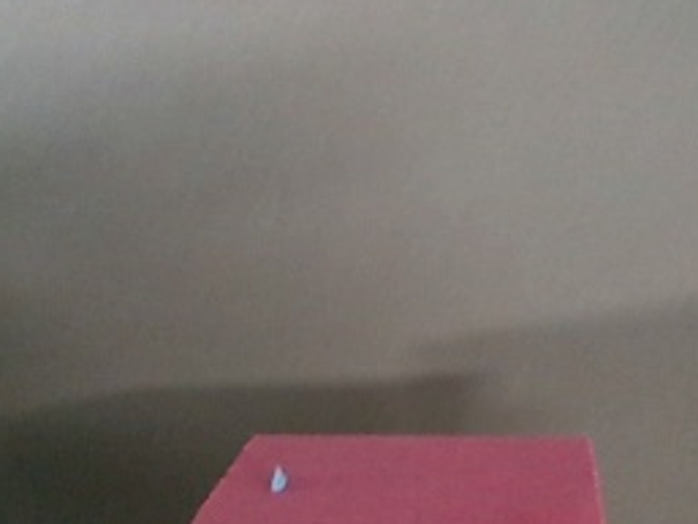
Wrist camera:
1. Tell me: point (446, 519) or point (579, 23), which is nearer the camera?
Point (446, 519)
2. Say how far point (579, 23) is from point (259, 63). Answer in millimeters.
~67 mm
3. Give me the range from the camera to point (93, 4). Answer in millimeters.
~221 mm
4. Are the camera and point (50, 42) separated by more than 300 mm?
No
5. what depth is point (120, 487) at
Answer in millimeters.
~254 mm
6. Under 600 mm from the camera, point (243, 427)?
Yes
